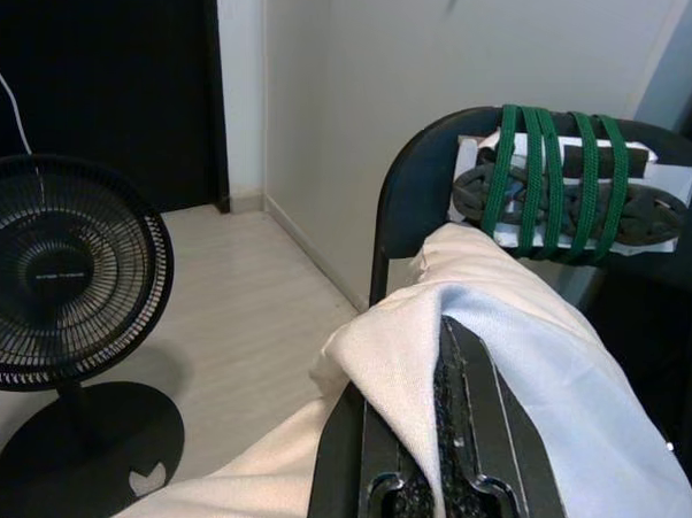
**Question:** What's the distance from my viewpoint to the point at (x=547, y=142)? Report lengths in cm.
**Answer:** 52.1 centimetres.

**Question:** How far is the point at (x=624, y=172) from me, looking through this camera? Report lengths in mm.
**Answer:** 509 millimetres.

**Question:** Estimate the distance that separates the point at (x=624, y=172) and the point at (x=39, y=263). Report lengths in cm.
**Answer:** 77.6 centimetres.

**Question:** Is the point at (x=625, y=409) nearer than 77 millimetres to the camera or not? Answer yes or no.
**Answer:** No.

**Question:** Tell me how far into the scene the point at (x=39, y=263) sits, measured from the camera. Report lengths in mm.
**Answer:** 672 millimetres.

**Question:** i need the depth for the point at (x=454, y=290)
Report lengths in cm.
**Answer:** 10.7 centimetres.

